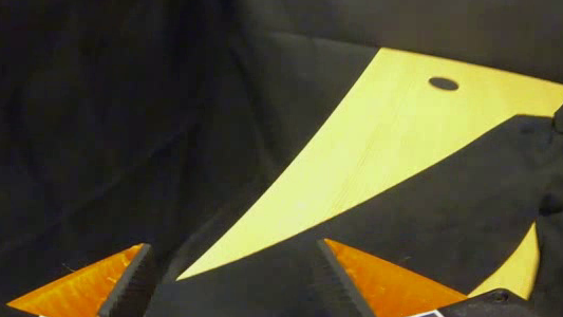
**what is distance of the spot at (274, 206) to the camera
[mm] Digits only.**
274

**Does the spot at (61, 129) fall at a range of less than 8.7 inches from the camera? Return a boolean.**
False

